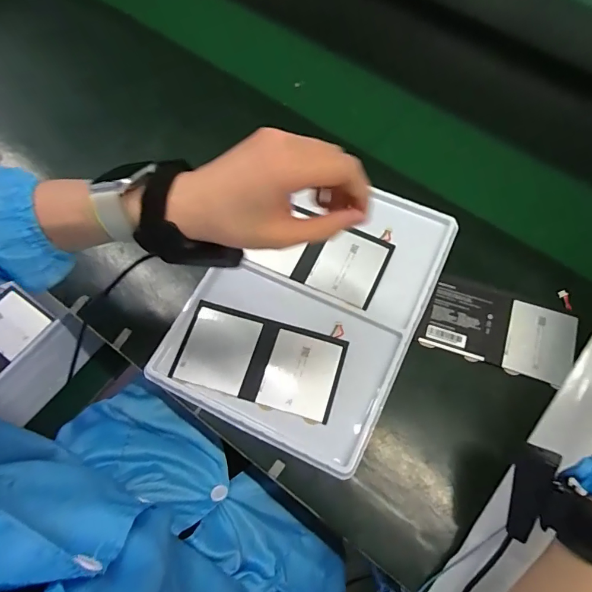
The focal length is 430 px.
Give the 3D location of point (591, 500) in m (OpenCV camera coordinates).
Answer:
(0.203, 0.140, 0.279)

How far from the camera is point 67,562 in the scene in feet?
0.78

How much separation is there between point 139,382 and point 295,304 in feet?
0.85

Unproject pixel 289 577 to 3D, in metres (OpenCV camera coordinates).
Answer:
(-0.007, 0.296, 0.439)

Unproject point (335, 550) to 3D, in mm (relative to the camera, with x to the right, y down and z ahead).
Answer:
(48, 306, 500)

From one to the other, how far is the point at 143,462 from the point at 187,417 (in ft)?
0.23

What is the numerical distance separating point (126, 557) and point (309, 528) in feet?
0.88

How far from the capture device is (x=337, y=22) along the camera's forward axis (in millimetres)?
721

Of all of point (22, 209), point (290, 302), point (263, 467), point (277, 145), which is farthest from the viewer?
point (290, 302)

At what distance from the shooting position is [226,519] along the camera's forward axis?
18.23 inches

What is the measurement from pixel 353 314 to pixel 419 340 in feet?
0.26

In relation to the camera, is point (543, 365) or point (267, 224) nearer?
point (267, 224)

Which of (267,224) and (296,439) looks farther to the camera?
(296,439)

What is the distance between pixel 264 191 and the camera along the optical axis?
0.29m

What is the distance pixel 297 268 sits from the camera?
49.6cm

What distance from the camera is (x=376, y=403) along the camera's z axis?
17.01 inches

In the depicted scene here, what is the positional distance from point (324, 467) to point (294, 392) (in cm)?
7.9

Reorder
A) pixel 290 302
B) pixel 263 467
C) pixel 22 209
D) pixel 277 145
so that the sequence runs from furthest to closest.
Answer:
pixel 290 302 > pixel 263 467 > pixel 22 209 > pixel 277 145

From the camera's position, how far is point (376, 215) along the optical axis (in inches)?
20.21

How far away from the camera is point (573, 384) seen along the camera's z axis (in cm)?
39.1

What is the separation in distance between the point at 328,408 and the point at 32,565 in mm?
273

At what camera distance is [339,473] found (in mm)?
405

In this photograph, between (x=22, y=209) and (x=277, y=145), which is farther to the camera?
(x=22, y=209)
